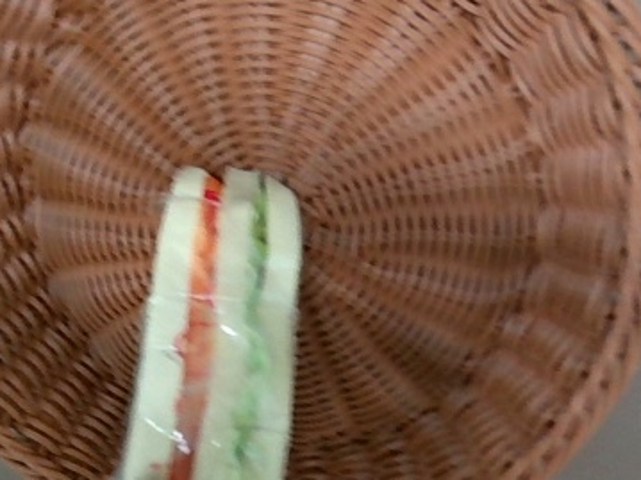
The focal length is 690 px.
Length of the straight line joining pixel (543,263) and pixel (486,132) (m)? Just the number.
0.056

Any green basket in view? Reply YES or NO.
NO

At which pixel can you see the basket, and how far away, in m? Not visible? Then just say 'none'.
(475,129), 0.271 metres

